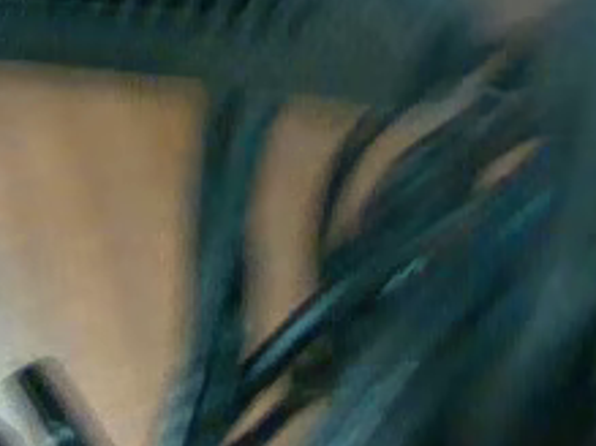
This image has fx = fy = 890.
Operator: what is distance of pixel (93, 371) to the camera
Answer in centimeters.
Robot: 50.3 cm.
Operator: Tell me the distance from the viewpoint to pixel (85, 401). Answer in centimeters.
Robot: 49.1 cm.
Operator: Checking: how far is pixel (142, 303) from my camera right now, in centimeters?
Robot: 53.3 cm.
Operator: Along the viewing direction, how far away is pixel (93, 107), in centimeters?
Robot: 66.2 cm.
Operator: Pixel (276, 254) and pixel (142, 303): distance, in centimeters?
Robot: 8.1 cm.
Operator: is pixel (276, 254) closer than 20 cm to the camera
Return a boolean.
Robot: False
